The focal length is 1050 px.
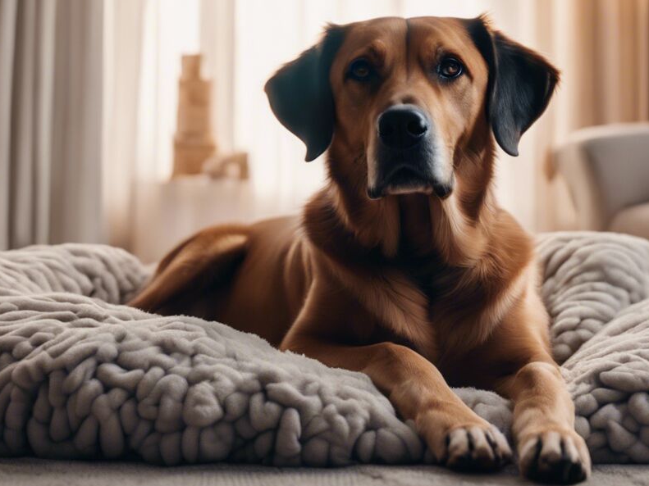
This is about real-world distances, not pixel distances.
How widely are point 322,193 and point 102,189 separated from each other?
2.17 metres

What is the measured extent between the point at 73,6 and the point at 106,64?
241 millimetres

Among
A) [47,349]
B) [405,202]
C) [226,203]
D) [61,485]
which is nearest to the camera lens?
[61,485]

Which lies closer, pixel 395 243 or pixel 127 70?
pixel 395 243

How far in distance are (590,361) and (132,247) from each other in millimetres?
2752

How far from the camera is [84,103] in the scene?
151 inches

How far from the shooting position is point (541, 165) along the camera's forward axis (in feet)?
14.5

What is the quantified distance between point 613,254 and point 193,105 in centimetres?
201

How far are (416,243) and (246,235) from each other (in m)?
0.83

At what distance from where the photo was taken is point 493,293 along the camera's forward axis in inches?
64.6

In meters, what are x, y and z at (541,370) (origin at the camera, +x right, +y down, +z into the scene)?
(0.30, 0.18, 1.43)

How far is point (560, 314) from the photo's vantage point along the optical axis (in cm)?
195

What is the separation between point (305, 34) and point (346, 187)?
97.4 inches

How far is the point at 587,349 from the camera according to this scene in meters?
1.69

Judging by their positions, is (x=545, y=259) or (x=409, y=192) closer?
(x=409, y=192)

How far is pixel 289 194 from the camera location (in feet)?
13.5

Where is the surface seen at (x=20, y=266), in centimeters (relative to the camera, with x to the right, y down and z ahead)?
(-57, 5, 208)

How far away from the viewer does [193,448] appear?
1277 millimetres

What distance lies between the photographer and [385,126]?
5.01 feet

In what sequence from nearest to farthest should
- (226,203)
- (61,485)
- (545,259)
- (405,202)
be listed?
(61,485), (405,202), (545,259), (226,203)

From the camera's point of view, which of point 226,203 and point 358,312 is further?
point 226,203

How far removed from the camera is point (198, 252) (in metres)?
2.32

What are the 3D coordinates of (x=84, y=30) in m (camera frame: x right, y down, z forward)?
(-0.84, -0.75, 3.82)
